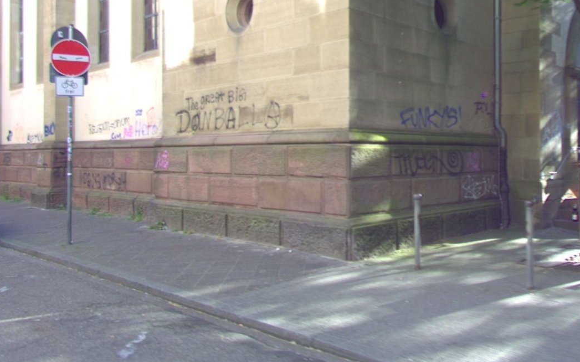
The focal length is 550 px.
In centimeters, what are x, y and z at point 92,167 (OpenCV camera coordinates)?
(-482, -34, 1446)

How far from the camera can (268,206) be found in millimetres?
8657

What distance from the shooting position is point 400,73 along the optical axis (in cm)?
825

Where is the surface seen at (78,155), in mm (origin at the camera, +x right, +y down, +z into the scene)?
(-5410, -664, 15166)

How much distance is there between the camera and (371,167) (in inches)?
302

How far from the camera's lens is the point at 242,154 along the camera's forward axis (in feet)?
29.8

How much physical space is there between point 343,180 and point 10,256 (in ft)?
19.5

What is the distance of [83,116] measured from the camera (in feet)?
50.1

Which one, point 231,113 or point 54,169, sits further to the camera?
point 54,169

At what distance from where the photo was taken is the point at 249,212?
357 inches

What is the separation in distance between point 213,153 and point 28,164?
10402 mm

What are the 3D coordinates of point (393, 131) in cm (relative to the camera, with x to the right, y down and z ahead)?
(155, -72, 816)

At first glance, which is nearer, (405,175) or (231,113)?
(405,175)

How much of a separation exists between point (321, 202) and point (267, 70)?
94.3 inches

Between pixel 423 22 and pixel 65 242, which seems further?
pixel 65 242

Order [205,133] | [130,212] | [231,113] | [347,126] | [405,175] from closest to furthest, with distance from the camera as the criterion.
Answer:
[347,126]
[405,175]
[231,113]
[205,133]
[130,212]

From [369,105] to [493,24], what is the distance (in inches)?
163

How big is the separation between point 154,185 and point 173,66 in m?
2.27

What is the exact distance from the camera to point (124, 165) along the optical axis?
1325 centimetres

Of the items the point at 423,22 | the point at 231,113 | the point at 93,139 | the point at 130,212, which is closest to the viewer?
the point at 423,22

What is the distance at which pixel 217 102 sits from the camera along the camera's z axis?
983cm

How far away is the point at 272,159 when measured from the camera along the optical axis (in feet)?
28.1

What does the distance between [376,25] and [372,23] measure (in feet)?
0.21
